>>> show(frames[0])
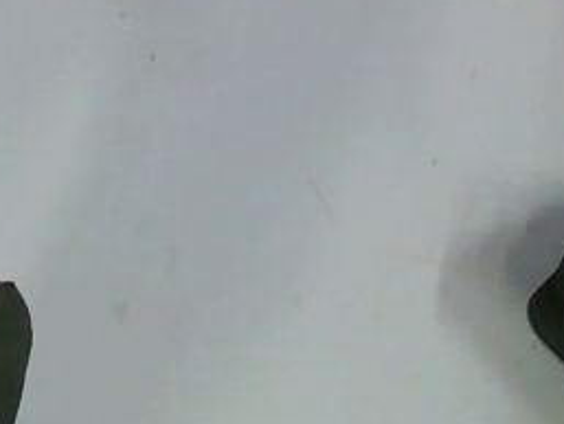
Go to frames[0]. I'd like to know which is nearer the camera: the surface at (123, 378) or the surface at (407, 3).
the surface at (123, 378)
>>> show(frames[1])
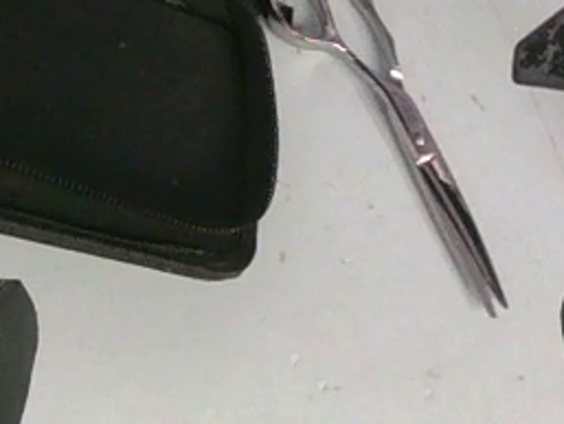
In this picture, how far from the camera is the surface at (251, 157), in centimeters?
28.1 cm
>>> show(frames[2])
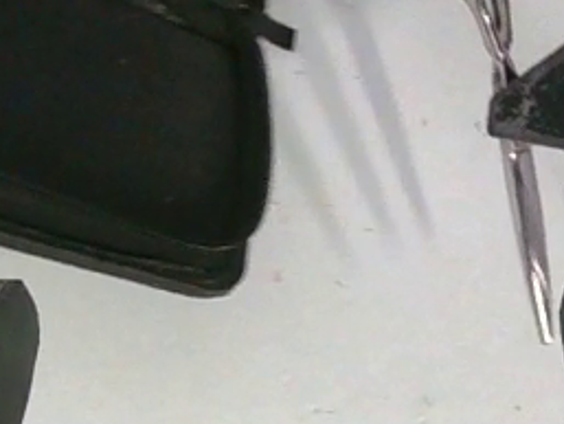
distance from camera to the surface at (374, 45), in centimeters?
34.8 cm
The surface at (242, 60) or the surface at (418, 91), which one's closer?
the surface at (242, 60)
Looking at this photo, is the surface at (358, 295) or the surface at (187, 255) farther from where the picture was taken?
the surface at (358, 295)
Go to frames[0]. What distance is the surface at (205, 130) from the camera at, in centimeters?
43.5 cm
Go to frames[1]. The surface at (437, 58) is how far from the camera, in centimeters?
35.9 cm
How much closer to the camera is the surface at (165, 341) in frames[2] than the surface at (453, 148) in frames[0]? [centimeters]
16.6 cm
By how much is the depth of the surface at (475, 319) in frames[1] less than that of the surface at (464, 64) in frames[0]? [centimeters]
13.5 cm
